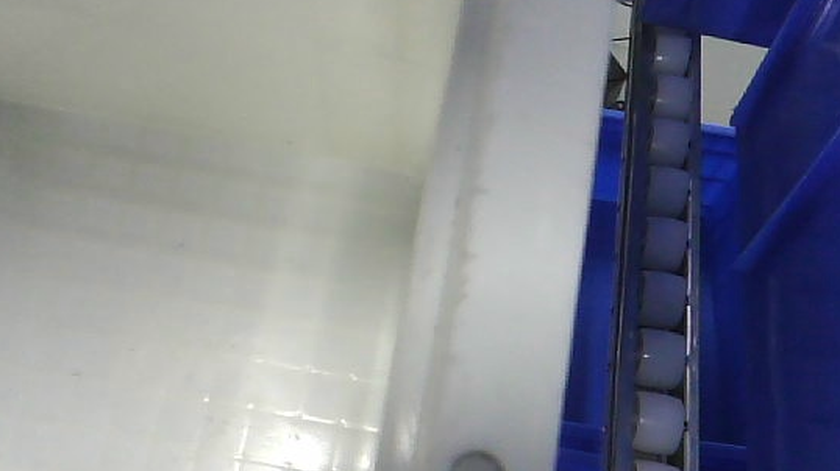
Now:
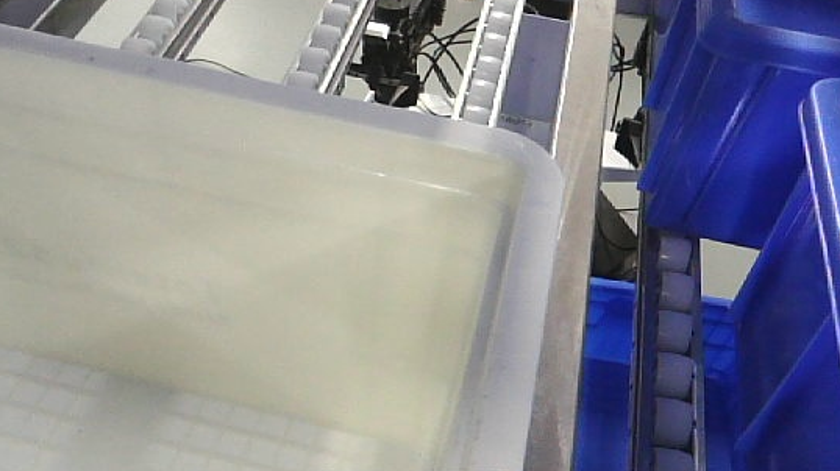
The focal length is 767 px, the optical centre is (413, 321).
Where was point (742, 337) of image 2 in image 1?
[745, 145]
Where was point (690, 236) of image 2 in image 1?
[691, 32]
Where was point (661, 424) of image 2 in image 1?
[651, 246]
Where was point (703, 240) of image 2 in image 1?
[704, 38]
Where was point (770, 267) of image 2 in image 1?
[783, 61]
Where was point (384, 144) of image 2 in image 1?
out of view
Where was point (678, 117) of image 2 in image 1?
out of view
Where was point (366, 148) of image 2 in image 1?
out of view
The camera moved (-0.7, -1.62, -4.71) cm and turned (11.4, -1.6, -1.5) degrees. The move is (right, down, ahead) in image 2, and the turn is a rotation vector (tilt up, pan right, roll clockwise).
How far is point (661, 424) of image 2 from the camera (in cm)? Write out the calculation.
Same point in image 1: (651, 246)
Lens distortion: small
Without the rotation = (651, 246) rotated by (-11.4, 1.6, 1.5) degrees = (675, 406)
Disparity in y = 406 − 424 = -18 px
Pixels from centre = 406 − 321 = 85 px
Depth = (focal length × move down − pixels from centre × move ahead) ÷ disparity = (767 × (-1.62) − 85 × (-4.71)) ÷ (-18) = (-1242.54 − (-400.35)) ÷ (-18) = -842.19 ÷ (-18) = 46.8 cm
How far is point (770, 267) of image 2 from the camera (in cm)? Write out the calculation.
Same point in image 1: (783, 61)
Lens distortion: small
Without the rotation = (783, 61) rotated by (-11.4, 1.6, 1.5) degrees = (797, 230)
Disparity in y = 230 − 267 = -37 px
Pixels from centre = 230 − 321 = -91 px
Depth = (focal length × move down − pixels from centre × move ahead) ÷ disparity = (767 × (-1.62) − (-91) × (-4.71)) ÷ (-37) = (-1242.54 − 428.61) ÷ (-37) = -1671.15 ÷ (-37) = 45.2 cm
